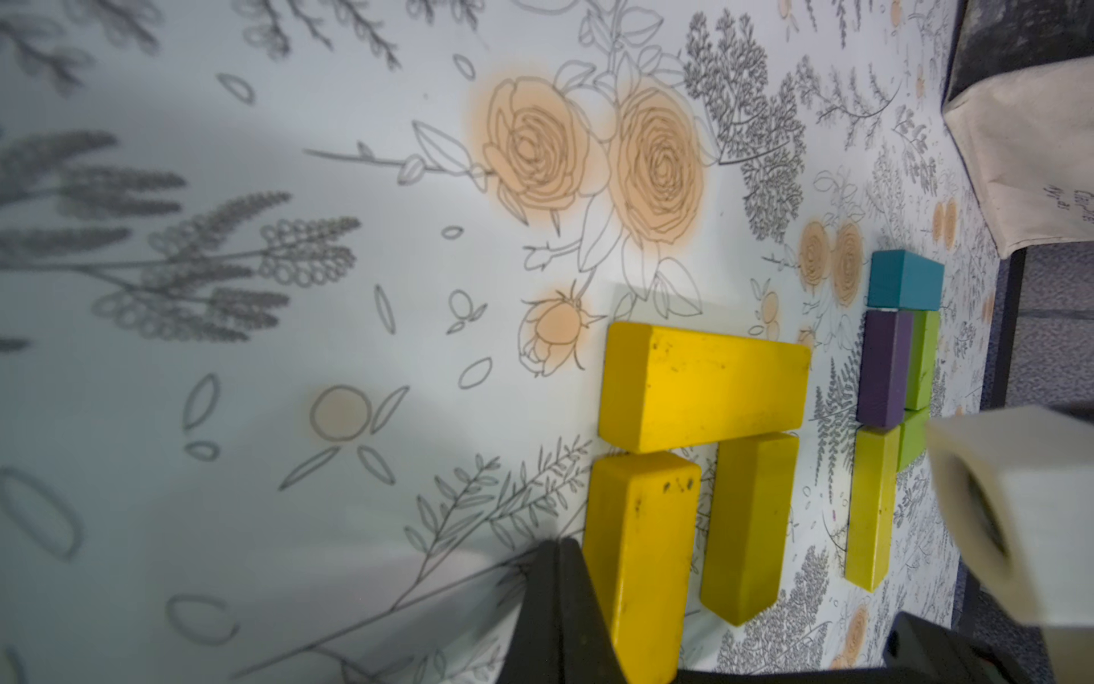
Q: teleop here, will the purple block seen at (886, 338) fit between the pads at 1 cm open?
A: no
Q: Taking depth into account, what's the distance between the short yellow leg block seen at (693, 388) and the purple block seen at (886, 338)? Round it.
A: about 18 cm
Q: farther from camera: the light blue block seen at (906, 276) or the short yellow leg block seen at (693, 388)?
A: the light blue block
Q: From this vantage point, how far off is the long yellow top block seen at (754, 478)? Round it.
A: about 13 cm
